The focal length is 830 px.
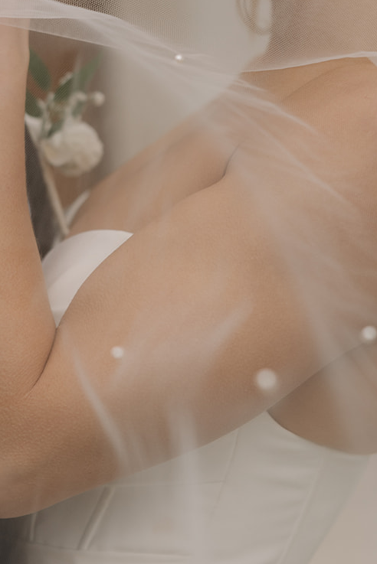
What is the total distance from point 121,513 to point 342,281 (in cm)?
28

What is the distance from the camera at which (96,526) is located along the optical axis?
75 cm

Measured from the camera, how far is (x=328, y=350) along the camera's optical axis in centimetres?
64

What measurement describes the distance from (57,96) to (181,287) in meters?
0.43

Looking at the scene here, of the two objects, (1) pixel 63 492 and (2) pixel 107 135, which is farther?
(2) pixel 107 135

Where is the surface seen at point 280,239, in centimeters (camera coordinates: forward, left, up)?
(61, -7, 3)

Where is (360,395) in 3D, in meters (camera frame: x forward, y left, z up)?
(0.67, -0.14, -0.09)

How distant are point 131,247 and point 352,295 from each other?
0.56 ft

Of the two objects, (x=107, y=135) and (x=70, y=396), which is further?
(x=107, y=135)

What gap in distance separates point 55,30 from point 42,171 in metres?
0.34

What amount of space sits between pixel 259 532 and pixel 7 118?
410 mm

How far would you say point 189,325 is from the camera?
61cm

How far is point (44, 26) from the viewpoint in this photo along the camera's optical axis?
0.64m

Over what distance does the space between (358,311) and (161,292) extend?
0.50 ft

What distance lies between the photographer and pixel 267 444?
2.37ft

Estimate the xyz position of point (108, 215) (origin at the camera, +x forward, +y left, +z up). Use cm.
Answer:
(82, 8, 7)

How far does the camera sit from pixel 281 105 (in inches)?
25.3

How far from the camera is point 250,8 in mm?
659

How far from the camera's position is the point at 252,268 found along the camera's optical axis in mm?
606

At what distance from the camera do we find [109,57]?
2.36 ft
